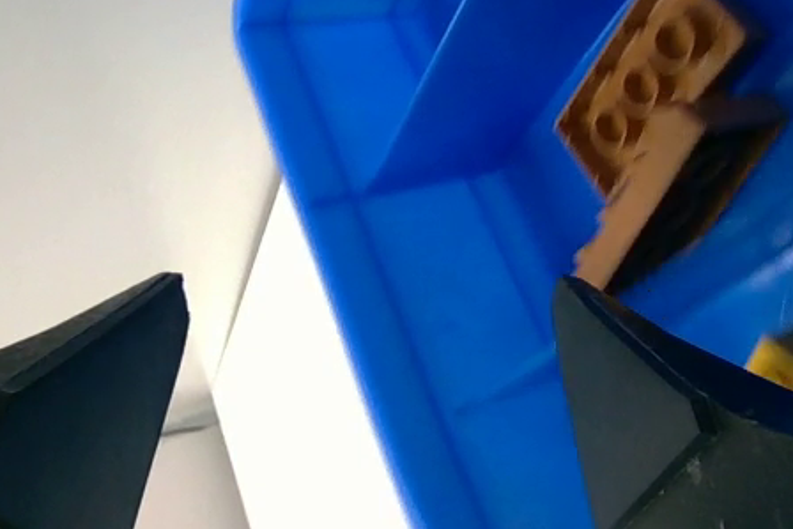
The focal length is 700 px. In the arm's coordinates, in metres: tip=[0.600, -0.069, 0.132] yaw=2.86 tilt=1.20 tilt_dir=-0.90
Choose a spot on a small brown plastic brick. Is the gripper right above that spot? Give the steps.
Small brown plastic brick: at (654, 75)
Spot straight below the gripper: (598, 246)
Offset right in the picture: about -0.010 m (measured parallel to the ground, though from here the point appears right of the landing spot)
Offset up in the picture: about 0.040 m
Picture right, in the arm's axes = (cos(yaw), sin(yaw)) = (cos(2.86), sin(2.86)) = (-0.961, 0.278)
Picture up, in the arm's axes = (-sin(yaw), cos(yaw)) = (-0.278, -0.961)
Move = offset right * picture right + offset up * picture up = -0.010 * (-0.961, 0.278) + 0.040 * (-0.278, -0.961) = (-0.002, -0.041) m
New position = tip + move = (0.600, -0.069) + (-0.002, -0.041) = (0.598, -0.110) m
Length of the move = sqrt((-0.002)^2 + (-0.041)^2) = 0.041 m
Lined up (within 0.02 m)? 0.041 >= 0.02, so no
